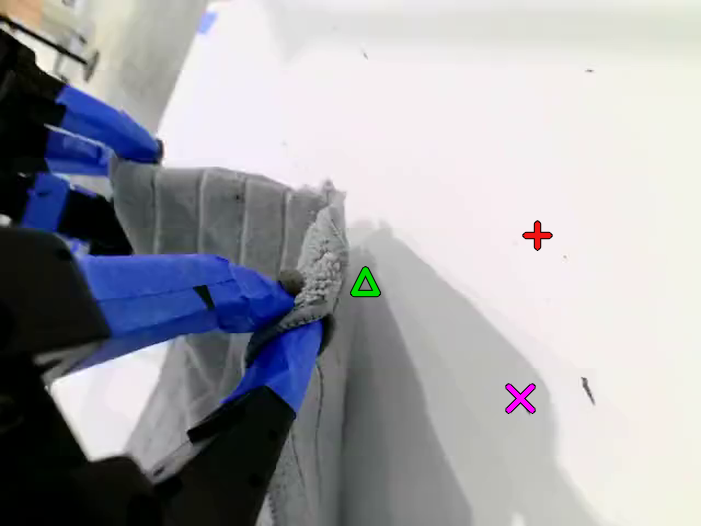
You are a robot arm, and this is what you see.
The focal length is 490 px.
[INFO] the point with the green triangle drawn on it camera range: 25.1 cm
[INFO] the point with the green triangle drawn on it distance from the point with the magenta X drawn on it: 9.6 cm
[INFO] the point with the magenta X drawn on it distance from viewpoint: 18.4 cm
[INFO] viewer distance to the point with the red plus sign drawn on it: 19.4 cm
